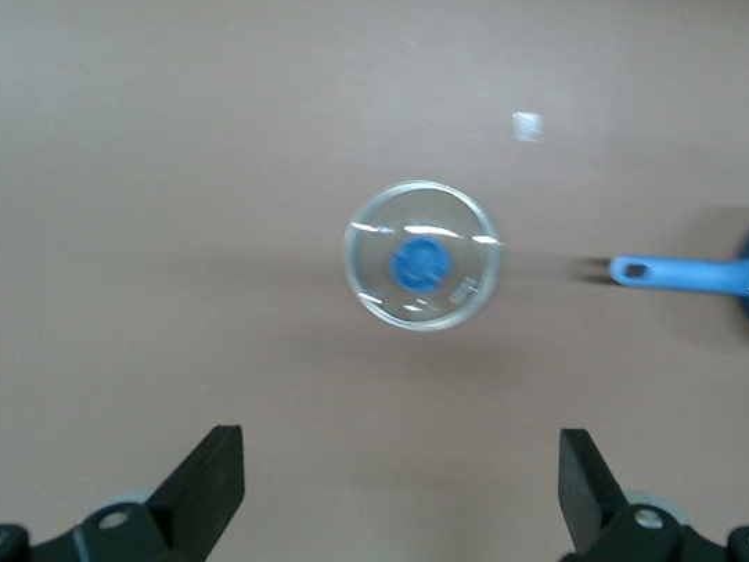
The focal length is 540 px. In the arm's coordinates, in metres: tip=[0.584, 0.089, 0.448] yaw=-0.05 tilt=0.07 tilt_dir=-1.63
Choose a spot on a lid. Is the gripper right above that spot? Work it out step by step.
Lid: pixel (425, 258)
Spot straight below the gripper: (429, 229)
Offset right in the image ≈ -0.003 m
Offset up in the image ≈ -0.021 m
Image right, in the arm's axes = (cos(yaw), sin(yaw)) = (cos(-0.05), sin(-0.05)) = (0.999, -0.050)
Image up, in the arm's axes = (-sin(yaw), cos(yaw)) = (0.050, 0.999)
Move = offset right × image right + offset up × image up = -0.003 × (0.999, -0.050) + (-0.021) × (0.050, 0.999) = (-0.004, -0.021) m
New position = tip + move = (0.584, 0.089) + (-0.004, -0.021) = (0.580, 0.068) m
Length of the move = √((-0.004)² + (-0.021)²) = 0.021 m
Lined up (within 0.02 m)? 0.021 ≥ 0.02, so no
